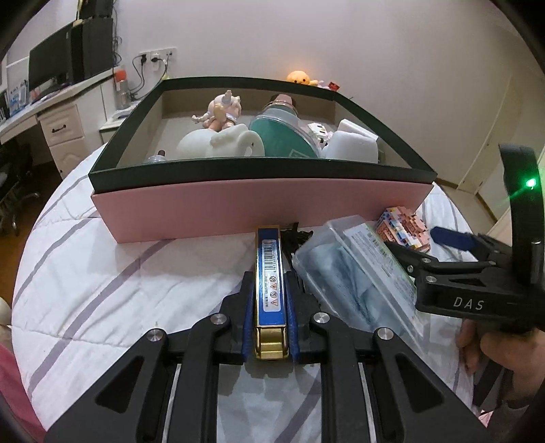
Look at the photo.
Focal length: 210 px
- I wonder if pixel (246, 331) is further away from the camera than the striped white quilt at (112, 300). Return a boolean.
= false
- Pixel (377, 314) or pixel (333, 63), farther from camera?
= pixel (333, 63)
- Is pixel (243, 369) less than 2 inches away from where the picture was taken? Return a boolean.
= false
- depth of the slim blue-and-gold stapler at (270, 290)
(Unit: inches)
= 4.1
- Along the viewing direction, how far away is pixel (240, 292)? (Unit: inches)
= 3.8
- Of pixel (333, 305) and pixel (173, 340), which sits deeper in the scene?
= pixel (333, 305)
